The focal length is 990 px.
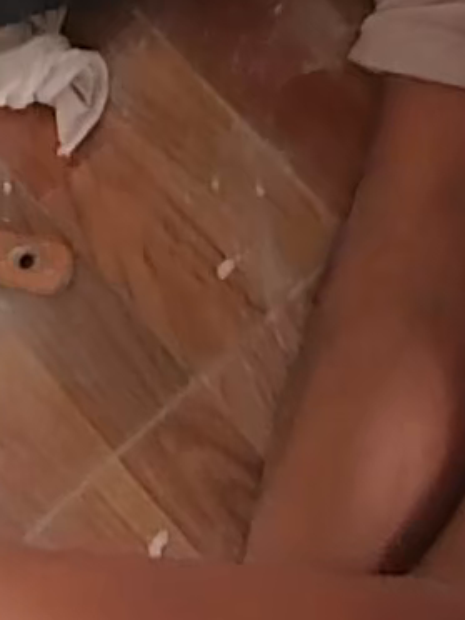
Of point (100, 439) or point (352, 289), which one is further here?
point (100, 439)

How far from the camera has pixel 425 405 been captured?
0.434 meters

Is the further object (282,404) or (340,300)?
(282,404)

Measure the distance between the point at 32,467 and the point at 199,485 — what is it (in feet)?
0.285

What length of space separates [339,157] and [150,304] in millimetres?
134

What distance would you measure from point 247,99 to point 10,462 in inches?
9.23

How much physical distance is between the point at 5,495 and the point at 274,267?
18.4 centimetres

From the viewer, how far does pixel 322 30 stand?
0.554m

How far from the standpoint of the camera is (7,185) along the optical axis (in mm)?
534

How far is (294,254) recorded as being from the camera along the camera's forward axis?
1.784 feet

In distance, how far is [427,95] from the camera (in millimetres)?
497

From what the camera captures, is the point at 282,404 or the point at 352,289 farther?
the point at 282,404

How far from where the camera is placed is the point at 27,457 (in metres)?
0.523

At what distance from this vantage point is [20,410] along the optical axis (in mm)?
526

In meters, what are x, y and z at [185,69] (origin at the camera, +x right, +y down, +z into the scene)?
(-0.026, -0.136, 0.547)

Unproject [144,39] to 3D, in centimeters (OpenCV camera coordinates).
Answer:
(-5.0, -15.3, 54.5)

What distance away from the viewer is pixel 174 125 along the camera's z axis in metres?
0.544

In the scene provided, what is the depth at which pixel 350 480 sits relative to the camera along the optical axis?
0.422 meters

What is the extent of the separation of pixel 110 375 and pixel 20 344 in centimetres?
5.1

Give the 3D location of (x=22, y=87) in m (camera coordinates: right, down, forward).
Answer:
(-0.111, -0.118, 0.511)

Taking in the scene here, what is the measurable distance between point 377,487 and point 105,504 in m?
0.164
